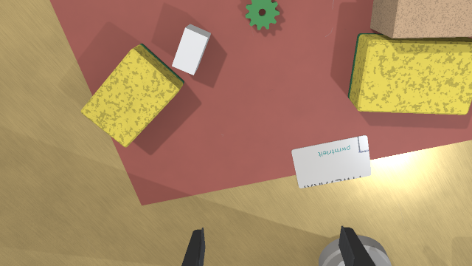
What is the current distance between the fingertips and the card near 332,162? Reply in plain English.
That's about 11.4in.
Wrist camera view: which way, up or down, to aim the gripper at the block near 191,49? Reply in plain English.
Move the hand up.
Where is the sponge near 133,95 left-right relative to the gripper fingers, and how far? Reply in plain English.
4.7in to the left, more or less.
